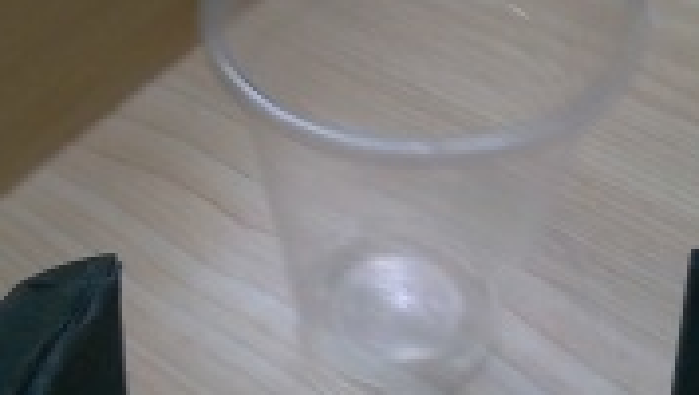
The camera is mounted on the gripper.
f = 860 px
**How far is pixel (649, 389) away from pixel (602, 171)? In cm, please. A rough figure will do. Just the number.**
7

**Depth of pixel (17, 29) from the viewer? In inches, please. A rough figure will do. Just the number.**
8

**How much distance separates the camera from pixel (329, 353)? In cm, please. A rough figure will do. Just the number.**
21

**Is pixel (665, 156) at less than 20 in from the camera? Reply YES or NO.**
YES.

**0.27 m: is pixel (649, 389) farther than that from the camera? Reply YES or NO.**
NO.

